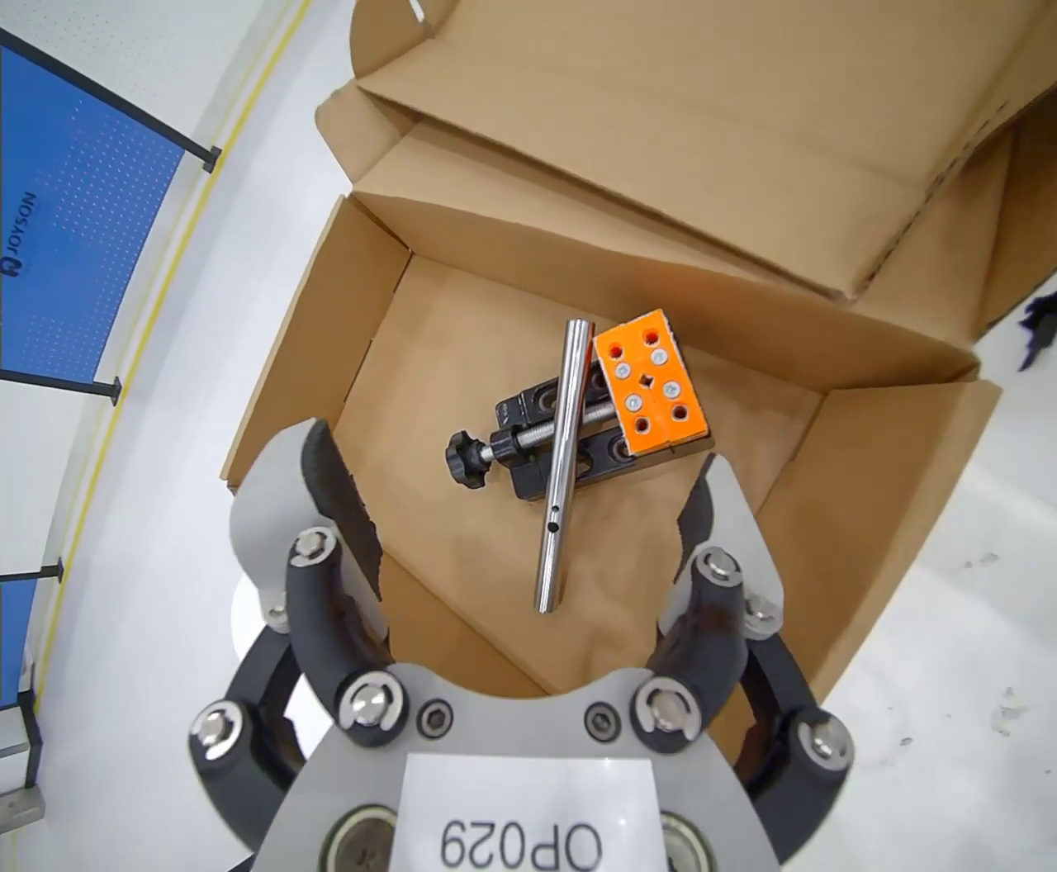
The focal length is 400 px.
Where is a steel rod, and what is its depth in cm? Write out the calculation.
Pixel: (561, 463)
Edges: (545, 613), (580, 319)
Apparent size = √((580 - 545)² + (613 - 319)²) = 296 px
Actual size ≈ 14.6 cm
Distance = focal length · actual size / apparent size = 400 · 14.6 / 296 = 19.7 cm
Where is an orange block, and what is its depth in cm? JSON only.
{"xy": [652, 381], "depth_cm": 16.0}
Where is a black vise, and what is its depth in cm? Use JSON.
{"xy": [520, 477], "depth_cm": 21.5}
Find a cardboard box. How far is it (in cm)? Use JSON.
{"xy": [396, 330], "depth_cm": 29.3}
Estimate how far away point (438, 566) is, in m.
0.25
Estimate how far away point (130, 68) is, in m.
1.46
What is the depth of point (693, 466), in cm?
19.8
